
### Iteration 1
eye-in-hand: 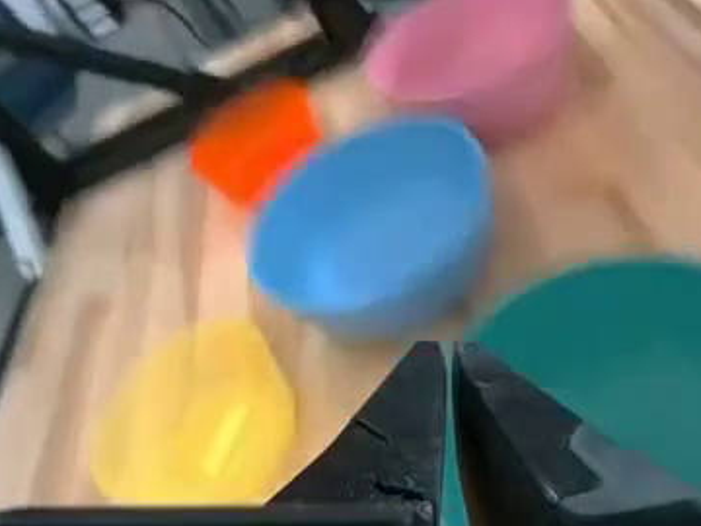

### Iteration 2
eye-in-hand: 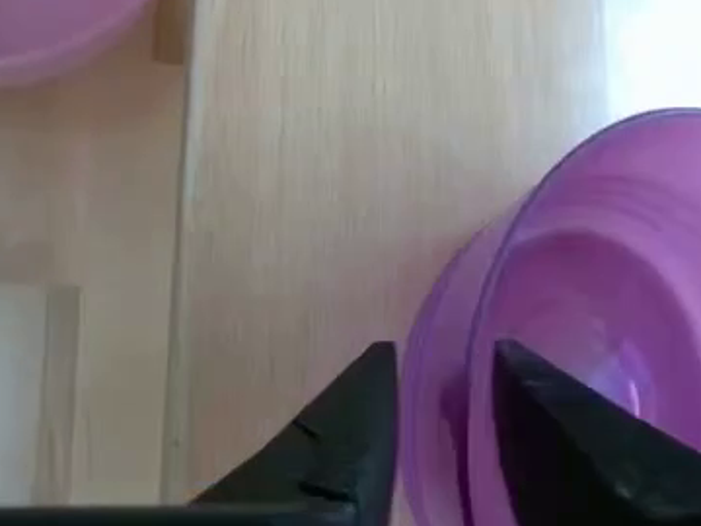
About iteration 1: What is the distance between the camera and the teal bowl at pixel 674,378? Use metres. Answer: 0.265
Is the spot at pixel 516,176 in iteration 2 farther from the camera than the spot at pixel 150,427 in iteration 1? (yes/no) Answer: no
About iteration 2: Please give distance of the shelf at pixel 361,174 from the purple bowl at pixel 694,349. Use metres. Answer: 0.084
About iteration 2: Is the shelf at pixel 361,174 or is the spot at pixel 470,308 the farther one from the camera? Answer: shelf at pixel 361,174
